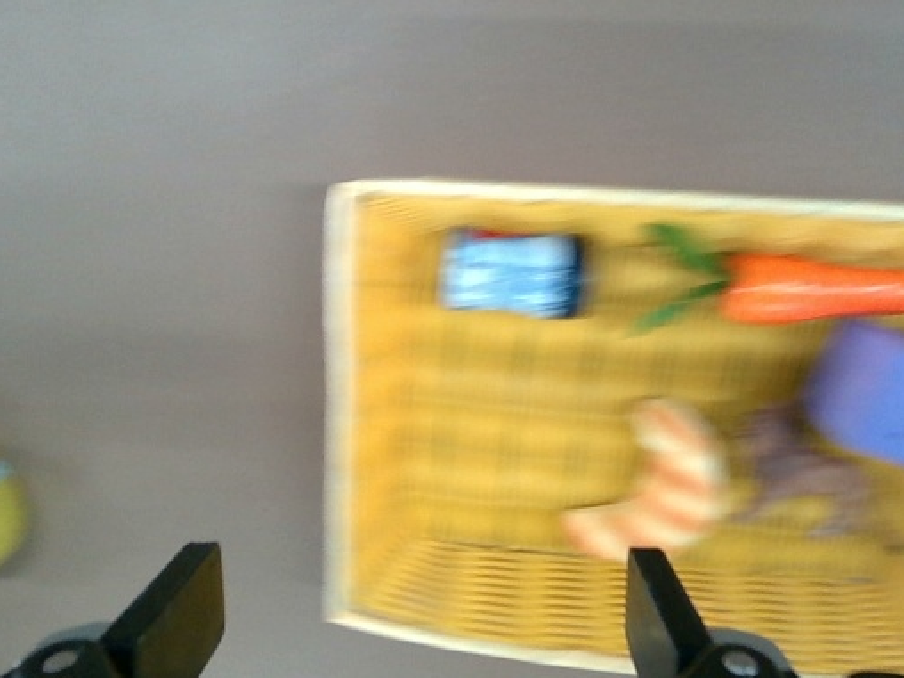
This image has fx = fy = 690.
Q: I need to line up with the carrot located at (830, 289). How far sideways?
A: Right by 20.9 centimetres.
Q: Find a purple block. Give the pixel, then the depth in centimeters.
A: (899, 395), 36.8 centimetres
